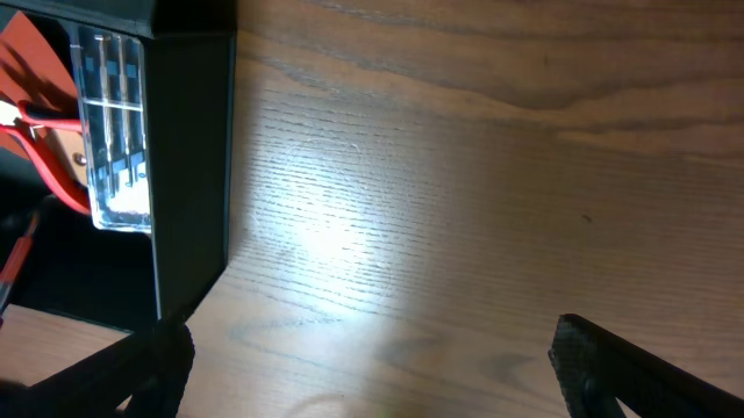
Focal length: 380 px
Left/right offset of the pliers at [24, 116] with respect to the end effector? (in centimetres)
Left 20.9 centimetres.
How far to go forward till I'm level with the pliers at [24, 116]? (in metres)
0.156 metres.
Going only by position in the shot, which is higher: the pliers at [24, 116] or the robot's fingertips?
The pliers at [24, 116].
